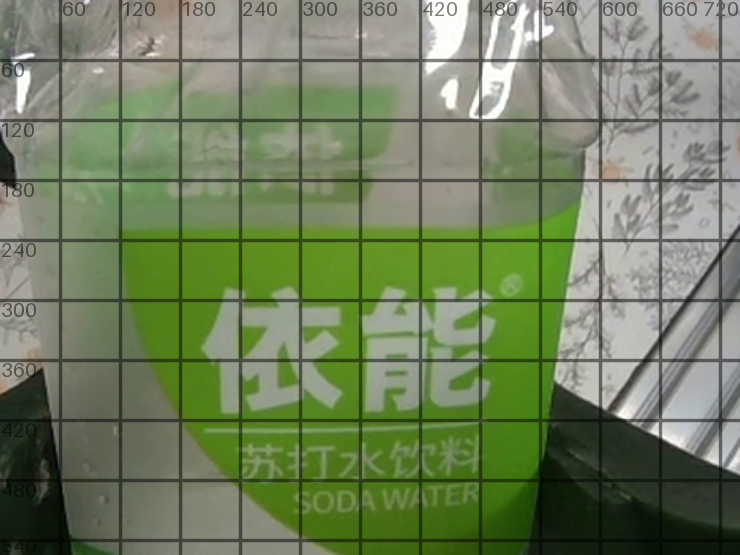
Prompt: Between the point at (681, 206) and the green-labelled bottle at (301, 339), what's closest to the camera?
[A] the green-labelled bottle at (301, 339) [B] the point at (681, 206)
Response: [A] the green-labelled bottle at (301, 339)

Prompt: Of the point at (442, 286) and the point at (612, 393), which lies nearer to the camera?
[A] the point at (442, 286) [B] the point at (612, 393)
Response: [A] the point at (442, 286)

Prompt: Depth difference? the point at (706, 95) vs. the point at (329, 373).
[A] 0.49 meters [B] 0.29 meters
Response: [A] 0.49 meters

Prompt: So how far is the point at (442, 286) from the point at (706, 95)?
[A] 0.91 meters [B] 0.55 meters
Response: [B] 0.55 meters

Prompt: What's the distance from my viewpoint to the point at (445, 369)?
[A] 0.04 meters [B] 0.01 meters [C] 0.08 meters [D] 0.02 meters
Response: [C] 0.08 meters

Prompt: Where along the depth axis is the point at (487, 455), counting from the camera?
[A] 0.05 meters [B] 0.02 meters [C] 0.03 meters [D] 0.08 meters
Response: [D] 0.08 meters

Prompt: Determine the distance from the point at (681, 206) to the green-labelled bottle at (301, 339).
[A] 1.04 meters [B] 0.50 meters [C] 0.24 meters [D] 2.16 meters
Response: [B] 0.50 meters

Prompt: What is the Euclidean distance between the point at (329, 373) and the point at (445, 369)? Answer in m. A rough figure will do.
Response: 0.01 meters

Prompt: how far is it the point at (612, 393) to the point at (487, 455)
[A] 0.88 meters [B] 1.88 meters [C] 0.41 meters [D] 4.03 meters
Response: [C] 0.41 meters

